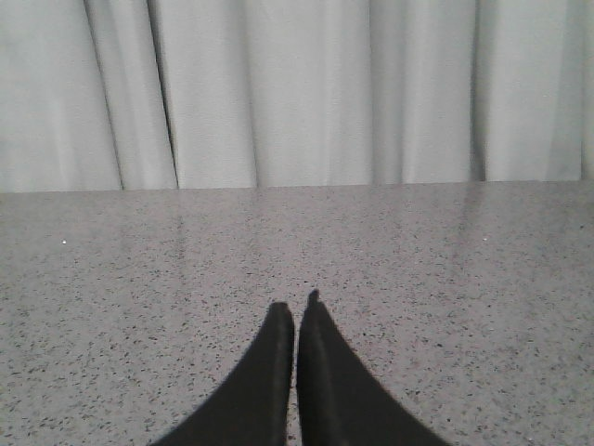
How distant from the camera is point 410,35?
1.877 ft

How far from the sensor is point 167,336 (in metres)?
0.298

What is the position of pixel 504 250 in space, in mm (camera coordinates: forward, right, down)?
(414, 186, 41)

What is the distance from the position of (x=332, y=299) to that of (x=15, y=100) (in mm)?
494

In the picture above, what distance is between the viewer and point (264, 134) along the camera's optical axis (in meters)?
0.631

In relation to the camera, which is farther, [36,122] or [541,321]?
[36,122]

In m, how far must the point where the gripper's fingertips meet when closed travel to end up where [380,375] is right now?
0.163

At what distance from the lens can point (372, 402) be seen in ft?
0.236

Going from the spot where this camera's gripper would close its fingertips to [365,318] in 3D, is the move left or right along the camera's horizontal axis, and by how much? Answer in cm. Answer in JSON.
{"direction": "right", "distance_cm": 4.7}

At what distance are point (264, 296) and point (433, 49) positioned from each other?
1.283 feet

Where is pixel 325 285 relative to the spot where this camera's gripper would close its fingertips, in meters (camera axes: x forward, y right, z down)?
(0.241, 0.022, 0.031)

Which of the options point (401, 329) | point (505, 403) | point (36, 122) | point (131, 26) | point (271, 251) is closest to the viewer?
point (505, 403)

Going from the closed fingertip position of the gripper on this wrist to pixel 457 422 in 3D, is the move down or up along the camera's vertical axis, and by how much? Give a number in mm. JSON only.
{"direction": "down", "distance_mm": 73}

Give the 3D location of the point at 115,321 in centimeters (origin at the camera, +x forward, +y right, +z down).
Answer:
(31.8, -12.5, 8.0)

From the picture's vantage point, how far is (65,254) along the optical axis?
0.429m

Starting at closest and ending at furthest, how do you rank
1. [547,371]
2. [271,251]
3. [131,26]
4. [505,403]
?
[505,403] → [547,371] → [271,251] → [131,26]

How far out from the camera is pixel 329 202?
1.811 feet

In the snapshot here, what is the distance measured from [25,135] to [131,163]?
0.443 ft

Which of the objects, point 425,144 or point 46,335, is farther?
point 425,144

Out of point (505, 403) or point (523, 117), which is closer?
point (505, 403)

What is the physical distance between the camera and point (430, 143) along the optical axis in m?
0.612

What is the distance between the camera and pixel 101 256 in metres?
0.420

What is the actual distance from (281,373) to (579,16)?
0.643 meters

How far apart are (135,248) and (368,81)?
1.129 ft

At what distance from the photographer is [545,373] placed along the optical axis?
258 millimetres

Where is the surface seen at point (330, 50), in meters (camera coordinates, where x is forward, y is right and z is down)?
(0.552, 0.040, -0.185)

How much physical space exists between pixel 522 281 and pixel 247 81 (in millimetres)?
404
